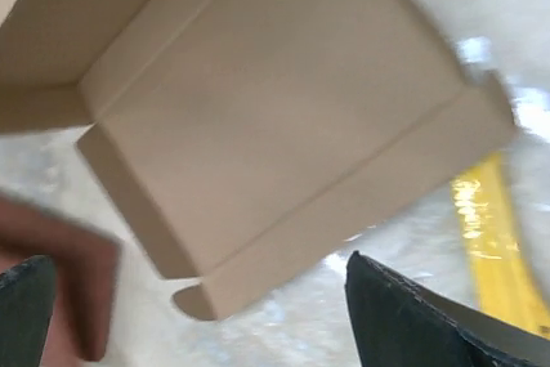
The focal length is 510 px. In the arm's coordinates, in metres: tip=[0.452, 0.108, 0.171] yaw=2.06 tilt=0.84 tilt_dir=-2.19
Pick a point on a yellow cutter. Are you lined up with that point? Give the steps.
Yellow cutter: at (510, 299)
Where the gripper would land, going straight down: (322, 200)
Gap right in the picture ≈ 0.097 m
Gap up in the picture ≈ -0.040 m
Picture right, in the arm's axes = (cos(yaw), sin(yaw)) = (cos(2.06), sin(2.06)) = (-0.470, 0.883)
Picture up, in the arm's axes = (-sin(yaw), cos(yaw)) = (-0.883, -0.470)
Move = gap right * picture right + gap up * picture up = 0.097 * (-0.470, 0.883) + (-0.040) * (-0.883, -0.470) = (-0.010, 0.104) m
Target = tip + move = (0.452, 0.108) + (-0.010, 0.104) = (0.442, 0.212) m
Length of the move = sqrt((-0.010)^2 + 0.104^2) = 0.104 m
Lined up (within 0.02 m)? 0.104 >= 0.02, so no
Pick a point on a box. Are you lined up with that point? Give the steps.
Box: at (271, 97)
Where the gripper would land, going straight down: (322, 200)
Gap right in the picture ≈ -0.031 m
Gap up in the picture ≈ 0.059 m
Picture right, in the arm's axes = (cos(yaw), sin(yaw)) = (cos(2.06), sin(2.06)) = (-0.470, 0.883)
Picture up, in the arm's axes = (-sin(yaw), cos(yaw)) = (-0.883, -0.470)
Move = gap right * picture right + gap up * picture up = -0.031 * (-0.470, 0.883) + 0.059 * (-0.883, -0.470) = (-0.038, -0.055) m
Target = tip + move = (0.452, 0.108) + (-0.038, -0.055) = (0.414, 0.053) m
Length of the move = sqrt((-0.038)^2 + (-0.055)^2) = 0.067 m
Lined up (within 0.02 m)? 0.067 >= 0.02, so no
